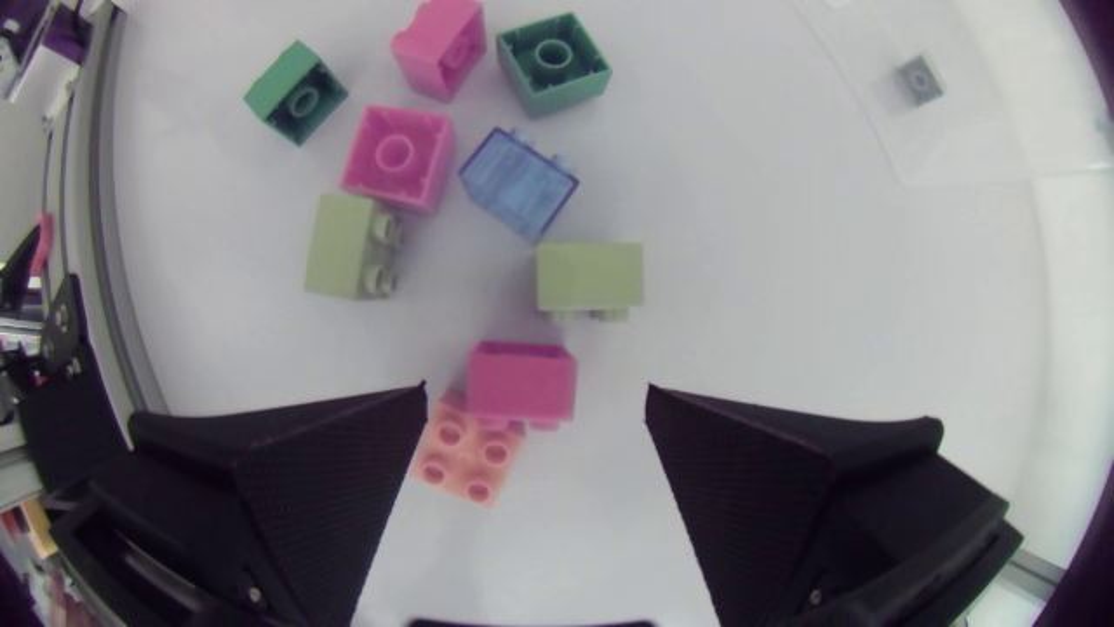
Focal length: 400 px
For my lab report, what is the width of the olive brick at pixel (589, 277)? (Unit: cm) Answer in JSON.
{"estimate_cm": 2.0}
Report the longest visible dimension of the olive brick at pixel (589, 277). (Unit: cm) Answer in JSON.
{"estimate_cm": 3.1}
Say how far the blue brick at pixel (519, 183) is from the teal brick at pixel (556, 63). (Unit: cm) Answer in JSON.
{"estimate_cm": 5.8}
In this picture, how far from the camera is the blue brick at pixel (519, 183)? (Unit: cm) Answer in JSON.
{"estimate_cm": 11.4}
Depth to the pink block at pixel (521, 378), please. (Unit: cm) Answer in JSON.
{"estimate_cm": 11.1}
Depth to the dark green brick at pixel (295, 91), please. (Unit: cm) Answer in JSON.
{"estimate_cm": 11.5}
